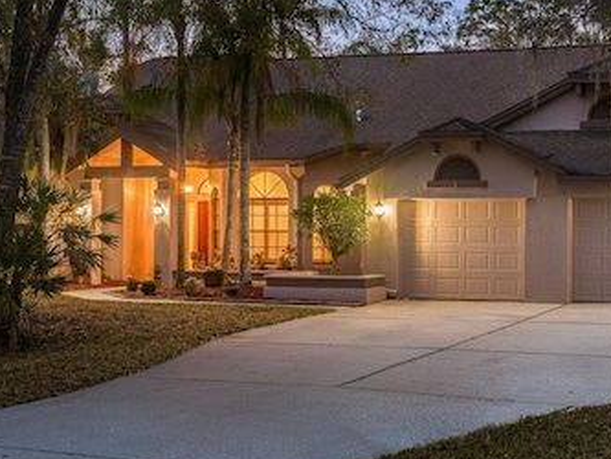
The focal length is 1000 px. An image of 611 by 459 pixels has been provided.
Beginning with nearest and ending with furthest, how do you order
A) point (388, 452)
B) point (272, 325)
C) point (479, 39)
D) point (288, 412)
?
point (388, 452), point (288, 412), point (272, 325), point (479, 39)

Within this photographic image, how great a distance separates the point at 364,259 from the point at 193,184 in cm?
462

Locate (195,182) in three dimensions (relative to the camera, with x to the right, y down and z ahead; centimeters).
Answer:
(-233, -100, 2167)

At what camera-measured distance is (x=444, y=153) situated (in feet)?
58.8

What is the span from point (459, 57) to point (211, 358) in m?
13.2

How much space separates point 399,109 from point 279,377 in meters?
12.3

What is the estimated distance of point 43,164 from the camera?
61.9 ft

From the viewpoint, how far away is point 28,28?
1201 centimetres

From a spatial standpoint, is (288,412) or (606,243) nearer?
(288,412)

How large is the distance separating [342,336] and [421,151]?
5.65m

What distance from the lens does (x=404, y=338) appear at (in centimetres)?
1307

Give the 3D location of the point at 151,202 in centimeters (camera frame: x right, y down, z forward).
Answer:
(-329, -58, 2195)

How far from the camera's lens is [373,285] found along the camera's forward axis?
1816 centimetres

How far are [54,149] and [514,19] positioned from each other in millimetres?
13860

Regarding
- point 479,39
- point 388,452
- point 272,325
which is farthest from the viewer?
point 479,39

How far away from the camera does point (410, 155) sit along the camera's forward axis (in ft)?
59.4

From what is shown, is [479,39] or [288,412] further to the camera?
[479,39]

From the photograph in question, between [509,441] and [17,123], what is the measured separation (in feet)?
26.1

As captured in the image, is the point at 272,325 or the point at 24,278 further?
the point at 272,325

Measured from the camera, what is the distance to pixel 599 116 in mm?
18563

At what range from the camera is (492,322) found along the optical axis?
14840 mm

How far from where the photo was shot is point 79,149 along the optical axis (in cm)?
2205

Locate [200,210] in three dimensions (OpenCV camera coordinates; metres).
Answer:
(-2.26, -0.43, 22.17)
